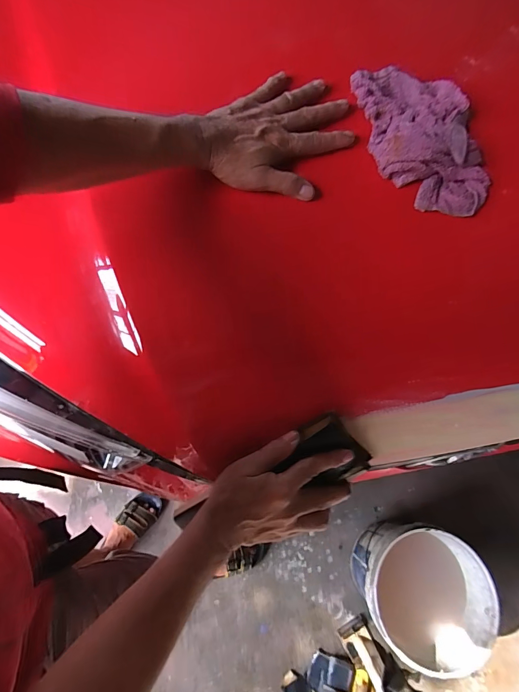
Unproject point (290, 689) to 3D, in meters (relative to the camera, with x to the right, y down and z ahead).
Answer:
(0.090, 1.005, 1.028)

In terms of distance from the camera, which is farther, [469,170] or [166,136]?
[469,170]

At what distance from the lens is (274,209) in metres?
0.428

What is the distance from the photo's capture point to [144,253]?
0.468 meters

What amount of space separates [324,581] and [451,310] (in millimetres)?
1063

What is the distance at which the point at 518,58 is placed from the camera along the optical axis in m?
0.474

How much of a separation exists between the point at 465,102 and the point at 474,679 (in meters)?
1.473

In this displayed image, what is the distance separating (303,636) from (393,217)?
48.57 inches

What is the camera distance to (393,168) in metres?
0.406

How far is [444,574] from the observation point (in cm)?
102.2

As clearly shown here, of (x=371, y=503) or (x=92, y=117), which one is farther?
(x=371, y=503)

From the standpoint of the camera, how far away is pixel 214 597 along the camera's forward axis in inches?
43.88

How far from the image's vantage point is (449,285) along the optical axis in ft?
1.340

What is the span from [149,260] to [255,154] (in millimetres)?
194

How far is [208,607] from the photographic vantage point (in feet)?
3.597

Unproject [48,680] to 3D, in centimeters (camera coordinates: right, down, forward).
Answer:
(-17.3, 27.4, 28.8)

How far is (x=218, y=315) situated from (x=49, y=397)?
24.0 cm

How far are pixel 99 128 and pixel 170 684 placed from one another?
4.605 ft

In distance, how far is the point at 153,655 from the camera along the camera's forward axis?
0.302 meters

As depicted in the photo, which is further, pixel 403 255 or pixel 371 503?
pixel 371 503

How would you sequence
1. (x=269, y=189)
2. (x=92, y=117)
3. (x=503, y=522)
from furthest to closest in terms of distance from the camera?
(x=503, y=522) > (x=269, y=189) > (x=92, y=117)

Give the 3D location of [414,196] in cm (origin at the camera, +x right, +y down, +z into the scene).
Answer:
(18.3, -17.6, 41.3)

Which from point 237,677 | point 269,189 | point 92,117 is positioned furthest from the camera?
point 237,677
